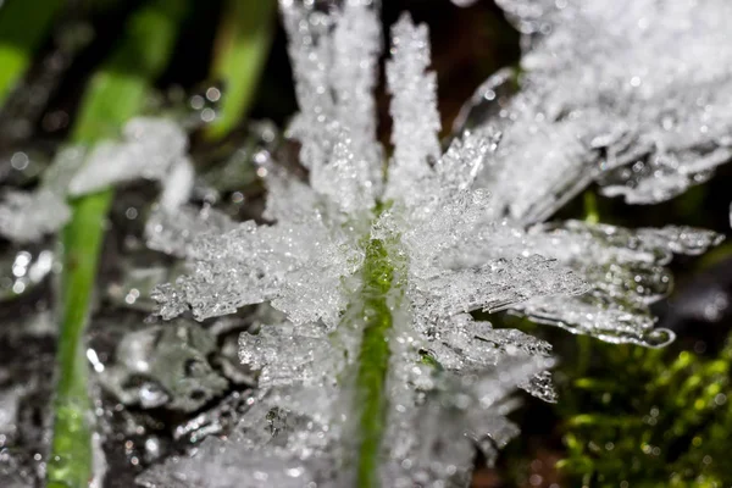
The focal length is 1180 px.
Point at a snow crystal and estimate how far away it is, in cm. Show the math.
Location: (266, 272)
Edges: (156, 292), (359, 260)
Span in pixels = √((359 − 156)² + (292 − 260)²) = 206 px
True span ≈ 1.2 cm
Distance = focal length × true span ÷ span in pixels = 1180 × 1.2 ÷ 206 = 6.9 cm
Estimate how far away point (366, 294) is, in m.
0.068
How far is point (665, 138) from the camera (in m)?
0.086
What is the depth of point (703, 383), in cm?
8.5
